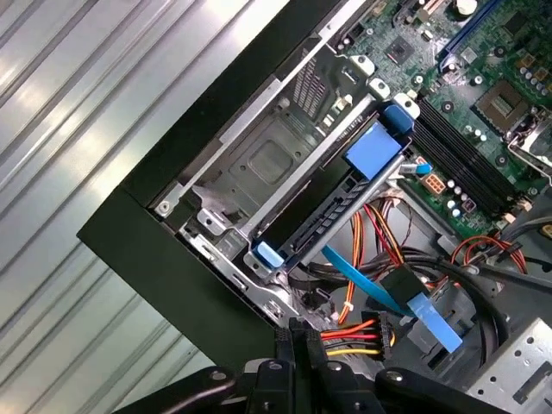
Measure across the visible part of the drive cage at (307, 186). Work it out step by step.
True size ~ 13.8 cm
Endpoints: (223, 277), (392, 96)
Apparent size = sqrt((392 - 223)**2 + (277 - 96)**2) = 248 px
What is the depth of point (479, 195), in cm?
32.6
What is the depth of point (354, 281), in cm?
23.1
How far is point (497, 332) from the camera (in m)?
0.237
